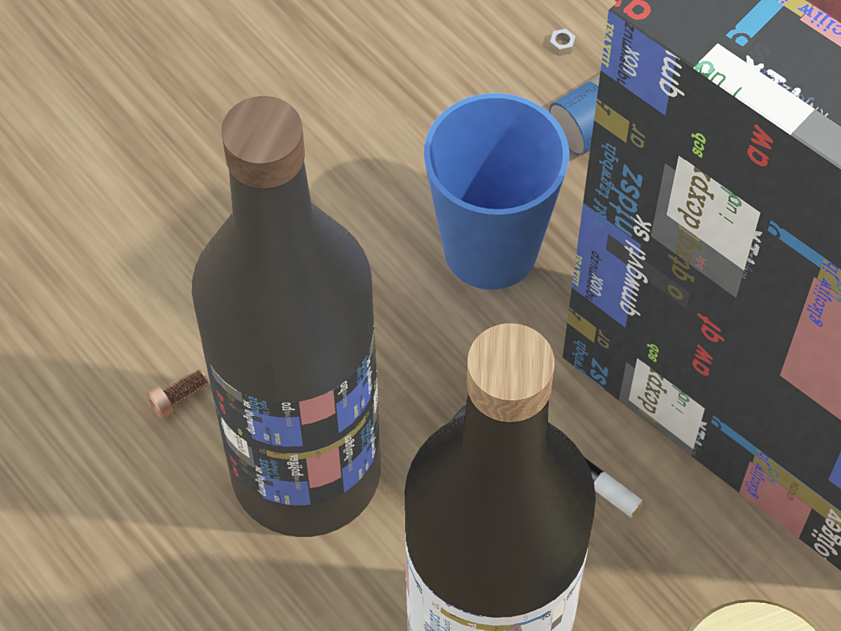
The actual distance between the bottle located at (288, 336) and the point at (606, 9) is close to 41 cm.
The nut located at (564, 36) and the battery located at (614, 491) are 28 cm apart.
In the depth comparison of the point at (606, 9) and the bottle located at (288, 336), the closer one is the bottle located at (288, 336).
A string stretched from the point at (416, 360) to the point at (662, 280) would measure 18 cm.
Of the point at (662, 280) and the nut located at (564, 36), the one with the larger depth is the nut located at (564, 36).
The distance between the lens and the point at (466, 522) is 74 cm.
